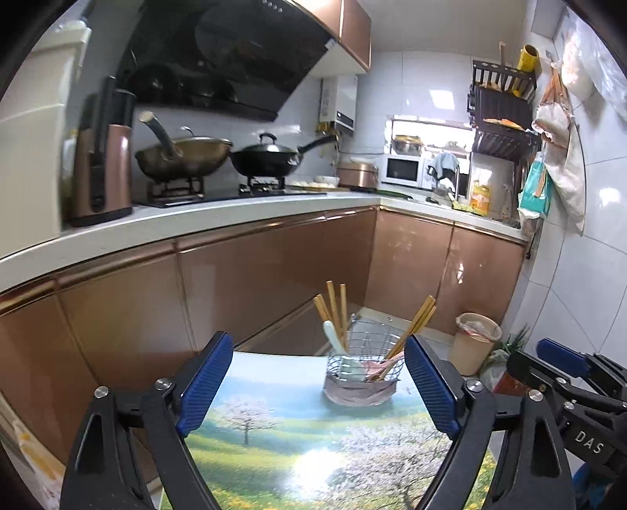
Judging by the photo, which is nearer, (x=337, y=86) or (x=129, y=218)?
(x=129, y=218)

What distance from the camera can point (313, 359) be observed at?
22.38 inches

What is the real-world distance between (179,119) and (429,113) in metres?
1.715

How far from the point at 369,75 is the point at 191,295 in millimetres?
2130

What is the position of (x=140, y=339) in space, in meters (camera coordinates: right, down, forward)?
(-0.357, 0.145, 0.372)

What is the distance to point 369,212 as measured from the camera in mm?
1252

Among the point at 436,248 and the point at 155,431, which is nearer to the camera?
the point at 155,431

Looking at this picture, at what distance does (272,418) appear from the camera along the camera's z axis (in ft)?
1.292

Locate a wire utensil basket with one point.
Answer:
(363, 363)

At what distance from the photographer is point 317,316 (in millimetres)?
1027

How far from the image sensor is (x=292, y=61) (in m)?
0.788

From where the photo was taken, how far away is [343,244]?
1070 millimetres

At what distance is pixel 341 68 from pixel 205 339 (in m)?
1.622

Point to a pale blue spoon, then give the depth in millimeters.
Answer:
[333, 337], 373 millimeters

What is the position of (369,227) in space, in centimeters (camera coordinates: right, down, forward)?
(28.6, -22.1, 131.2)

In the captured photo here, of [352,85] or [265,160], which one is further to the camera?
[352,85]

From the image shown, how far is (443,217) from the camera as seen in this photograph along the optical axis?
1162 millimetres

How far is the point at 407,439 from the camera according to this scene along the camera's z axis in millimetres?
352

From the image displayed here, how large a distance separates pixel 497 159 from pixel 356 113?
47.06 inches
